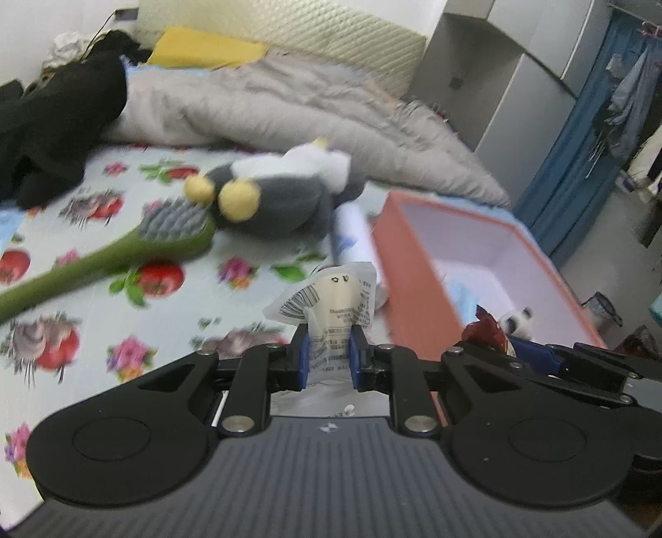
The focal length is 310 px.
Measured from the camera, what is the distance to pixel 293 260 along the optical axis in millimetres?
456

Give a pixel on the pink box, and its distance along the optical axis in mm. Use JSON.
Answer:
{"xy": [409, 285], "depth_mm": 379}

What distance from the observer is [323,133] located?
2.173 ft

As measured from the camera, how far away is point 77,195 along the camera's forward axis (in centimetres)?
39.6

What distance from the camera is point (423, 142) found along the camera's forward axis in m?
0.952

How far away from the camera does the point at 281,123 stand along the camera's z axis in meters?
0.631

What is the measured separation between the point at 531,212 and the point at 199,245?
8.157 ft

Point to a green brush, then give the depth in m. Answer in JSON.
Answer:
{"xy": [123, 248], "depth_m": 0.332}

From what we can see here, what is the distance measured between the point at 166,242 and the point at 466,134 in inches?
80.71

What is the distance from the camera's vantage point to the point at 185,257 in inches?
15.40

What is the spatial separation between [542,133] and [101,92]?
8.032ft

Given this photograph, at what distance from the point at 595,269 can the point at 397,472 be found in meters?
2.500

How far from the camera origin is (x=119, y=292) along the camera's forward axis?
314 millimetres

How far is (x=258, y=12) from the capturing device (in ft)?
4.309

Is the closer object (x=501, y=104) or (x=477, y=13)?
(x=477, y=13)

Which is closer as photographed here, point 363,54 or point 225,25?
point 225,25

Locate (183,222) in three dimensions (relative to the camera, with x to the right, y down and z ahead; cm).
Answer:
(-19.2, -4.9, 37.3)

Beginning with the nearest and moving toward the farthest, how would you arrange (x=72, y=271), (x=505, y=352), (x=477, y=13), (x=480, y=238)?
(x=505, y=352) < (x=72, y=271) < (x=480, y=238) < (x=477, y=13)

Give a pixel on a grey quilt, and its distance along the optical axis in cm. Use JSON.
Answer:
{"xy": [289, 108], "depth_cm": 66.4}

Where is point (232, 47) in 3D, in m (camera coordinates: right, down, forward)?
(-0.529, -1.154, 1.332)

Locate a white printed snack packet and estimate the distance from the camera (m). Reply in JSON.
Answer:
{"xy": [331, 306], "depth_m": 0.152}
